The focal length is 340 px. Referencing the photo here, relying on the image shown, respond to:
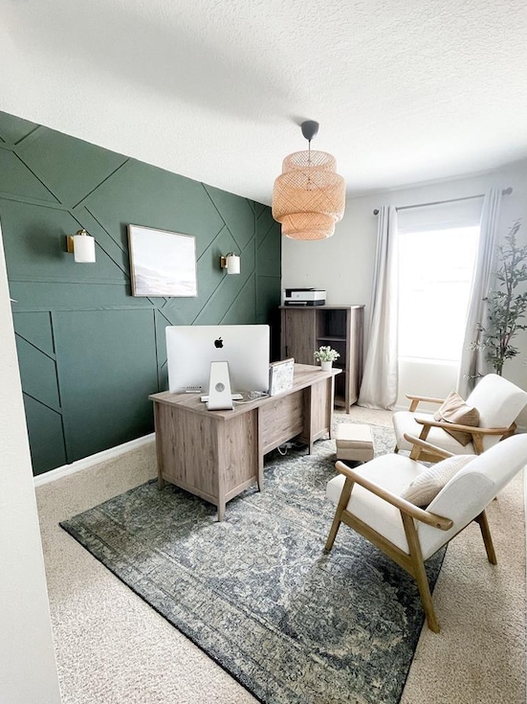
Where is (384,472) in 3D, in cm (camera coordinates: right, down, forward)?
(71, 71, 198)

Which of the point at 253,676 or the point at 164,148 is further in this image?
the point at 164,148

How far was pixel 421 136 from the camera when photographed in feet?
9.22

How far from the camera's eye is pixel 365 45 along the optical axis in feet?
5.86

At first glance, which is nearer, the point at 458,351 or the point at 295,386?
the point at 295,386

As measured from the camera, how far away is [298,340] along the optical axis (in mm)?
4701

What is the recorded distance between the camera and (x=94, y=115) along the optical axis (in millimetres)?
2459

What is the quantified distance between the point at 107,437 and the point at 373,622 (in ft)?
8.44

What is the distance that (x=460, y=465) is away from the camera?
1651 millimetres

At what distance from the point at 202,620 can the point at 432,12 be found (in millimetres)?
2943

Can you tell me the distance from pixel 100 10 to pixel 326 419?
126 inches

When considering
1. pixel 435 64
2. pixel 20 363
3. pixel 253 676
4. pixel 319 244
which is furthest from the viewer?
pixel 319 244

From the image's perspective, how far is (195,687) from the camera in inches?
49.7

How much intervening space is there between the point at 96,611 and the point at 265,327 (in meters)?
1.81

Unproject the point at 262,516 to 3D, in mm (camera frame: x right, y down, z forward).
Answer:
(-6, 1101, 2249)

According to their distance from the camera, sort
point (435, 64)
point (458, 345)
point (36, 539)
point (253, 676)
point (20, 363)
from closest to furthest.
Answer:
point (36, 539) → point (253, 676) → point (435, 64) → point (20, 363) → point (458, 345)

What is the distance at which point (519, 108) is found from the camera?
7.87ft

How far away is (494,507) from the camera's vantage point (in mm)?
2387

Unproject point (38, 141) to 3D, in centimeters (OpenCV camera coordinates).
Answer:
(-166, -155, 257)

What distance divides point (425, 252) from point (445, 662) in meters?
3.86

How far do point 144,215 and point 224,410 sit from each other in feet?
7.25

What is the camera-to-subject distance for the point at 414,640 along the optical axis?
1.42 m

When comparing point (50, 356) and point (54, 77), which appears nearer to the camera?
point (54, 77)
